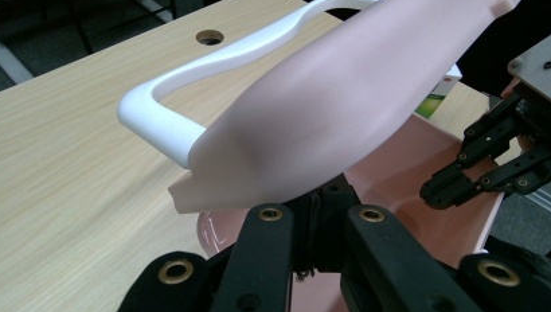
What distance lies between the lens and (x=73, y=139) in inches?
14.42

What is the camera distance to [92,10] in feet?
5.28

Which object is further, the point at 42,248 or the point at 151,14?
the point at 151,14

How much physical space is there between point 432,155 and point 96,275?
34.5 centimetres

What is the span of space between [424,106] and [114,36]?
157.5cm

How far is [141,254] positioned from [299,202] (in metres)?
0.27

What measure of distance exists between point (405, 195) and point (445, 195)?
10.0 centimetres

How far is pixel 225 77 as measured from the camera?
463 mm

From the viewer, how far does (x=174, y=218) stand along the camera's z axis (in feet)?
1.05

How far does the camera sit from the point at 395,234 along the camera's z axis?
66mm

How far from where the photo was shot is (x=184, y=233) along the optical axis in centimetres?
31.2

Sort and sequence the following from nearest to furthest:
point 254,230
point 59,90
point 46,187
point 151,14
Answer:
1. point 254,230
2. point 46,187
3. point 59,90
4. point 151,14

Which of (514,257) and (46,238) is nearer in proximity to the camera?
(46,238)

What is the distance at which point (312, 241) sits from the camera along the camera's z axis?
85 mm

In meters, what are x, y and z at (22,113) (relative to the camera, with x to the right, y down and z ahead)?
(-0.331, -0.055, 0.382)

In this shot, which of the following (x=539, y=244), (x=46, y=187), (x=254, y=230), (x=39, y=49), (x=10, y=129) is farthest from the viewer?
(x=39, y=49)

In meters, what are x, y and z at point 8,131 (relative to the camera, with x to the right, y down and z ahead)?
(-0.332, -0.031, 0.364)

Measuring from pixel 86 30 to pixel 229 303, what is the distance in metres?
1.87

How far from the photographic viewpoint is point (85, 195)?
0.32 metres

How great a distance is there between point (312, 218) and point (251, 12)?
595 mm

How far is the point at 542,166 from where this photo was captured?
0.681ft

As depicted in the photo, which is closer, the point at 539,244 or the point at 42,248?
the point at 42,248

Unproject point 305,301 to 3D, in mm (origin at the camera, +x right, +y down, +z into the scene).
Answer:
(30, 143, 285)
